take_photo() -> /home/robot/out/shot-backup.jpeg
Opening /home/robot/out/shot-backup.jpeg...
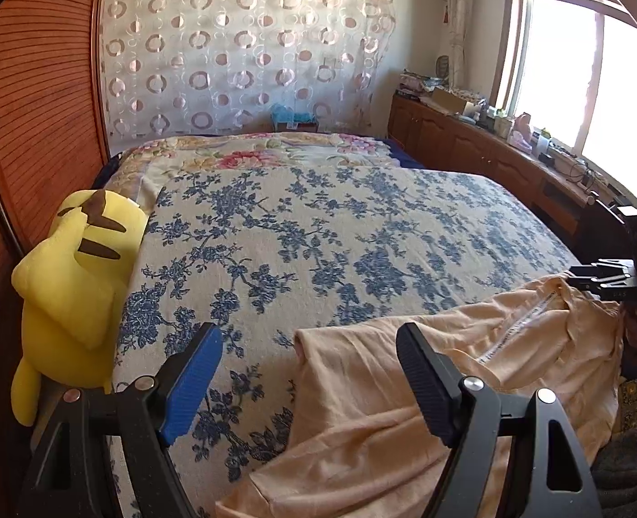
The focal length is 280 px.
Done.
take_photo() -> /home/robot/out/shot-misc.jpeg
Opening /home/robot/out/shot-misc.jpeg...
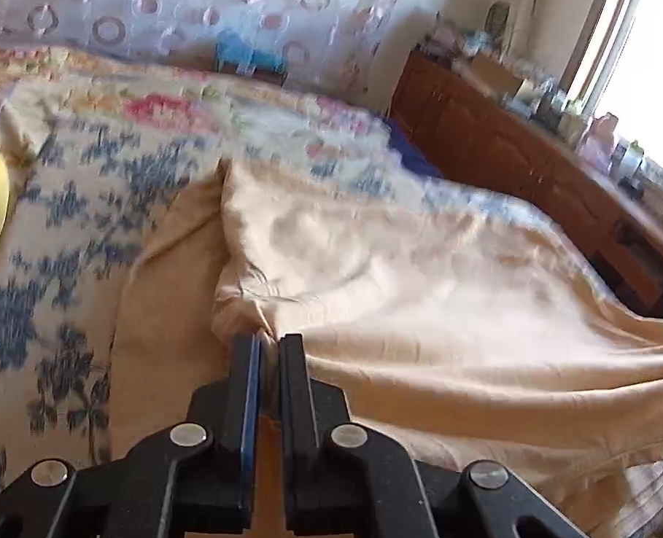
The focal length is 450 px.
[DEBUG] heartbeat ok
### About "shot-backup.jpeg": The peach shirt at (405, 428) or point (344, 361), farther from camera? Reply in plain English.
Point (344, 361) lies farther out.

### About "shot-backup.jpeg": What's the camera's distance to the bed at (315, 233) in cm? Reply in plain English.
Around 30.4 centimetres.

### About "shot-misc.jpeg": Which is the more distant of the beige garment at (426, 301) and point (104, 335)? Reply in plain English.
It's the beige garment at (426, 301).

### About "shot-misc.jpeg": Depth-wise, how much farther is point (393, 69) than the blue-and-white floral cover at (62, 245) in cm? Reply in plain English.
203.6 centimetres more distance.

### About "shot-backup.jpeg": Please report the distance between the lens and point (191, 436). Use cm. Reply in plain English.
About 13.6 centimetres.

